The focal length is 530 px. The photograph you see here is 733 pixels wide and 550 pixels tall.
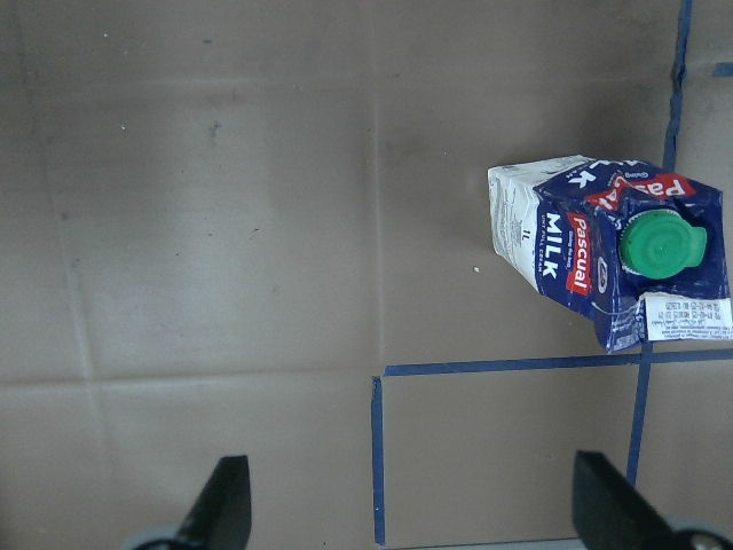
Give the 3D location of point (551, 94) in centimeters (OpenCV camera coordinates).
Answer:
(13.9, -13.7, 40.4)

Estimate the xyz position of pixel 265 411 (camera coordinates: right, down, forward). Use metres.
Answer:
(-0.091, 0.120, 0.468)

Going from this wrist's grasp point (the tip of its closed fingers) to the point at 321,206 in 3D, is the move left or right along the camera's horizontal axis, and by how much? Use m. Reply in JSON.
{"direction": "left", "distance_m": 0.049}

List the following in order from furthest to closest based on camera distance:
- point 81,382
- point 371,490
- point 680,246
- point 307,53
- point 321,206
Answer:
point 371,490 > point 81,382 > point 321,206 > point 307,53 > point 680,246

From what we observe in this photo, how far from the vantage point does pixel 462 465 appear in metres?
0.49

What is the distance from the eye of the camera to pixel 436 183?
420mm

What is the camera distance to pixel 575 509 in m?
0.14

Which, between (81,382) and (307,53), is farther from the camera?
(81,382)

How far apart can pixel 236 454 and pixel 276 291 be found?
0.521 ft

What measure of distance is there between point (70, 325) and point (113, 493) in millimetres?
164

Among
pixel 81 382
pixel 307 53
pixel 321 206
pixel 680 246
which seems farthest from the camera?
pixel 81 382

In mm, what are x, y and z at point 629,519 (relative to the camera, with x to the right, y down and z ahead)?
(55, 52, 112)

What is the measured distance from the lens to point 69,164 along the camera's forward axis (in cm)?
40.8

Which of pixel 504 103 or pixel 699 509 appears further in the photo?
pixel 699 509

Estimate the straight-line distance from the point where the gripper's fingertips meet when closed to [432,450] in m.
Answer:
0.34

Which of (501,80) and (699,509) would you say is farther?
(699,509)

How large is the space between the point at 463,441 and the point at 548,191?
270 millimetres

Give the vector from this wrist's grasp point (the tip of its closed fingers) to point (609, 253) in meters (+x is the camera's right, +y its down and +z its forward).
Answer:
(0.100, -0.068, 0.088)

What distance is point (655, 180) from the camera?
10.60 inches

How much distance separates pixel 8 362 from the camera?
449 mm

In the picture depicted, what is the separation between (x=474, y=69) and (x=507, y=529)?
0.42 meters

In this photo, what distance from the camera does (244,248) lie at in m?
0.43

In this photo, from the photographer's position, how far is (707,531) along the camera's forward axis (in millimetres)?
520

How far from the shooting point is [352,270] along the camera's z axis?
436 millimetres

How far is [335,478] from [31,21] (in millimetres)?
439

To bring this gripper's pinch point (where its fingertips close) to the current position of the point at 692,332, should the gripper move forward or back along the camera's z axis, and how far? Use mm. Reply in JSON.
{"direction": "forward", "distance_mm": 96}

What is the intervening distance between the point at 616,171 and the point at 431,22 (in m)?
0.19
